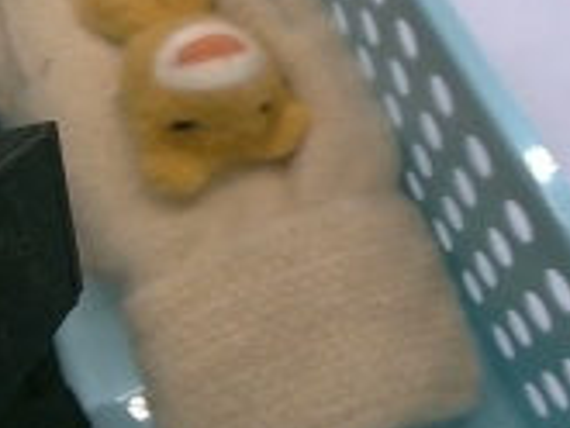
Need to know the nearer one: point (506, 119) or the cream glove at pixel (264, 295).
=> point (506, 119)
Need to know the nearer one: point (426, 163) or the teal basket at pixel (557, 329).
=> the teal basket at pixel (557, 329)
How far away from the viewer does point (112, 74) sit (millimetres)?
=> roughly 189 mm
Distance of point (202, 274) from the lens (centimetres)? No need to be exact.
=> roughly 17 cm
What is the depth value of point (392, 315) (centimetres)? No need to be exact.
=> roughly 16 cm
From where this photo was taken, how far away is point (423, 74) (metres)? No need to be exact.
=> roughly 0.16 m
